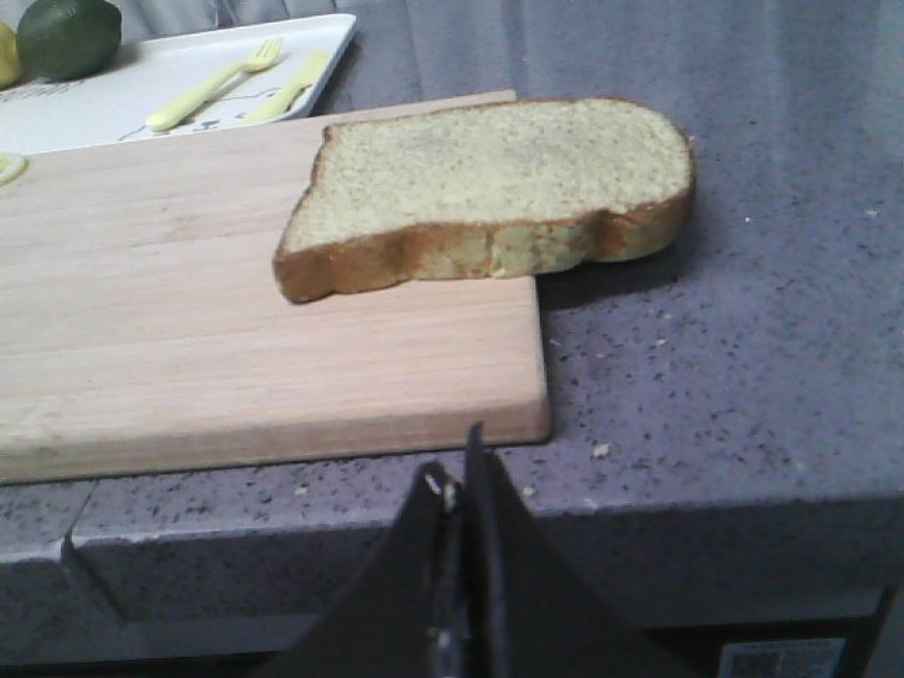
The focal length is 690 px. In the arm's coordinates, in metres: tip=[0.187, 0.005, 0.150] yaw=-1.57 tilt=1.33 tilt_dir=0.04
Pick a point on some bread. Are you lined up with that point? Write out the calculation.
Bread: pixel (488, 182)
Going straight down, the gripper lands at: (500, 657)
Gap right in the image ≈ 0.010 m
Gap up in the image ≈ 0.150 m
Image right, in the arm's axes = (cos(yaw), sin(yaw)) = (cos(-1.57), sin(-1.57)) = (0.001, -1.000)
Image up, in the arm's axes = (-sin(yaw), cos(yaw)) = (1.000, 0.001)
Move = gap right × image right + gap up × image up = 0.010 × (0.001, -1.000) + 0.150 × (1.000, 0.001) = (0.150, -0.010) m
Goal = tip + move = (0.187, 0.005) + (0.150, -0.010) = (0.337, -0.005) m
Length of the move = √(0.150² + (-0.010)²) = 0.150 m
Lined up (within 0.02 m)? 0.150 ≥ 0.02, so no
